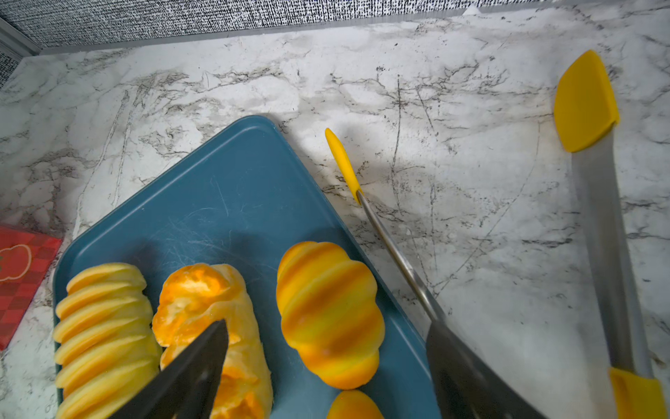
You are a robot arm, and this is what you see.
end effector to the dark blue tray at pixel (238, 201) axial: 6 in
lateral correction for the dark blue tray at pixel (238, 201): left
